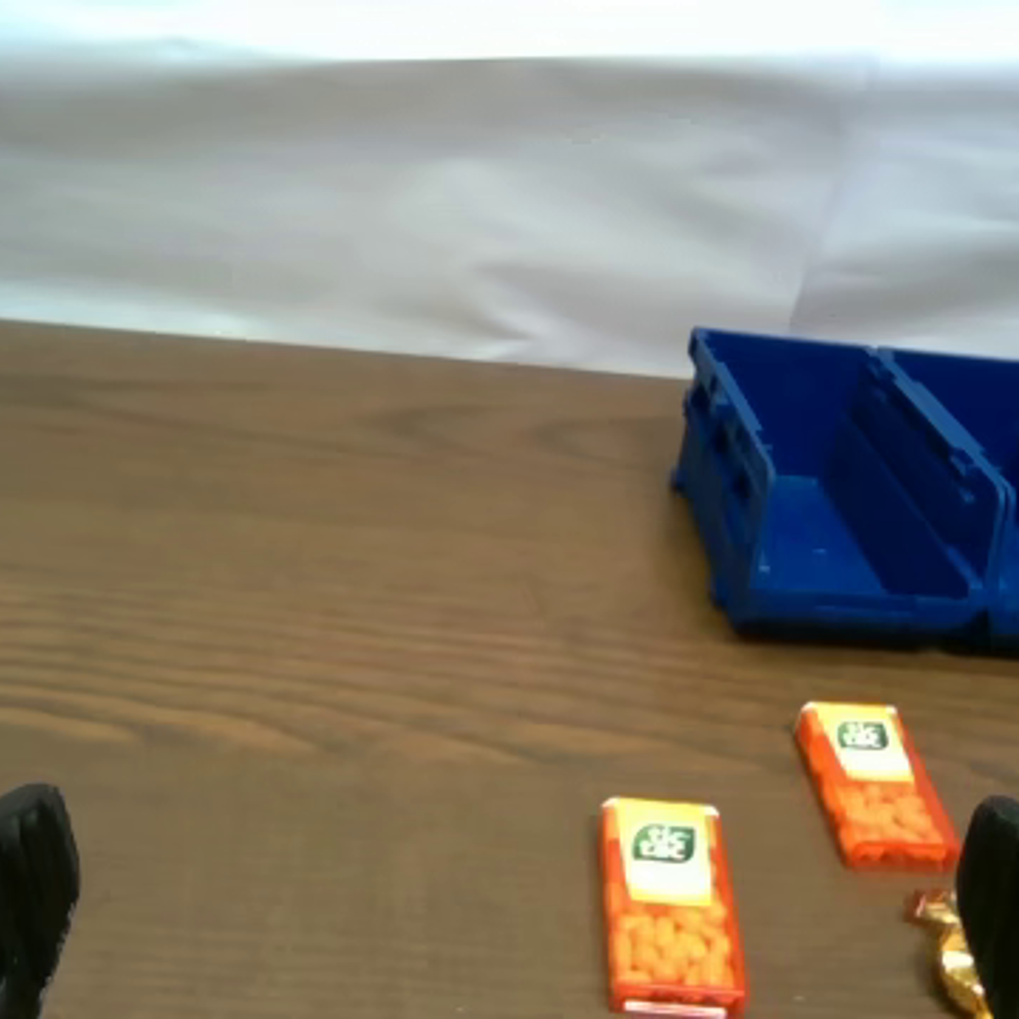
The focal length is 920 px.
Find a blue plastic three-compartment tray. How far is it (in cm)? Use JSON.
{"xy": [861, 485], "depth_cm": 45.9}
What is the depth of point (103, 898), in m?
0.266
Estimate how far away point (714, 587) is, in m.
0.410
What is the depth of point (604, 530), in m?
0.456
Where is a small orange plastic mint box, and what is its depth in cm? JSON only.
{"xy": [672, 924], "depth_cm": 26.2}
